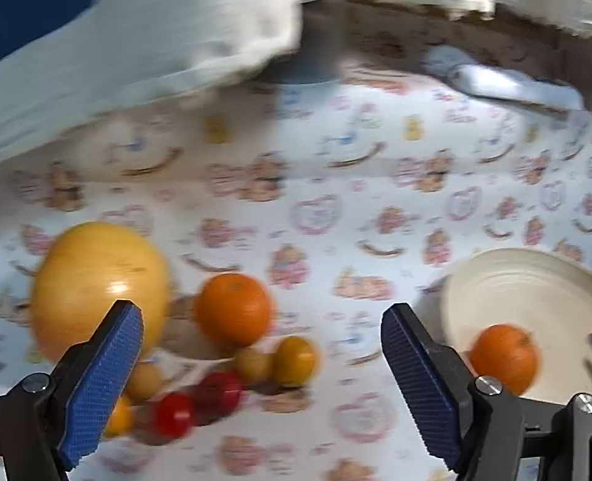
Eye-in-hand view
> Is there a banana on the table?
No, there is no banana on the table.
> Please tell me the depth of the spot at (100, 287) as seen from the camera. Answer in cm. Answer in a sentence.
The distance between the lens and the spot at (100, 287) is 16.3 centimetres.
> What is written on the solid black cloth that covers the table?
The cloth is white with a printed pattern, not solid black.
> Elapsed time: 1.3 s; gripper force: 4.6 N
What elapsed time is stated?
1.3 s
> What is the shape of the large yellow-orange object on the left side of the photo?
Roughly spherical
